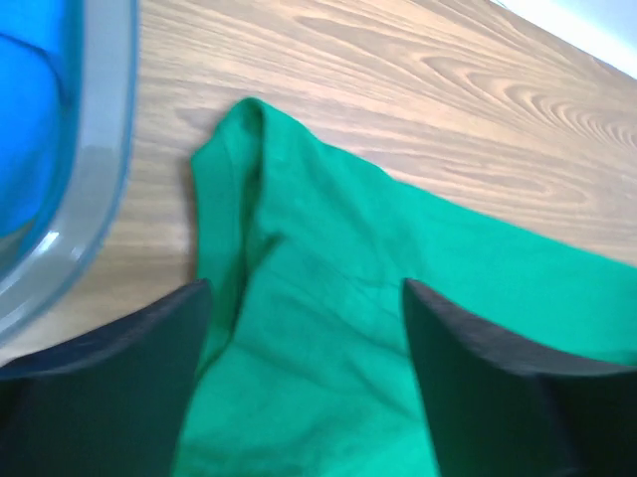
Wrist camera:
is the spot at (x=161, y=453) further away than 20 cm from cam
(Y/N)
N
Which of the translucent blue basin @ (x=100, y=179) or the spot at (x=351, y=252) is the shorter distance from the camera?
the translucent blue basin @ (x=100, y=179)
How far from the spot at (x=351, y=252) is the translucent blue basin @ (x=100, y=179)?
roughly 15.6 cm
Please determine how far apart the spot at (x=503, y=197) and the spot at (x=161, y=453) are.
roughly 30.7 cm
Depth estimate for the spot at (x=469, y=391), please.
roughly 8.6 cm
